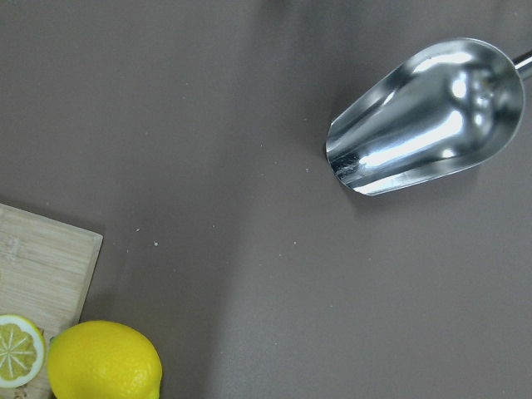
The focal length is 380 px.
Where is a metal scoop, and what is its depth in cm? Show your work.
Pixel: (423, 116)
Edges: (411, 58), (454, 172)
Apparent span = sqrt((454 - 411)^2 + (172 - 58)^2) = 122 px
Actual span: about 9.4 cm
Depth = focal length * actual span / apparent span = 380 * 9.4 / 122 = 29.3 cm
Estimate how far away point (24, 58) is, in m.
0.332
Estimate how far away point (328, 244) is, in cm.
33.0
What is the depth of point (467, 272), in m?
0.329
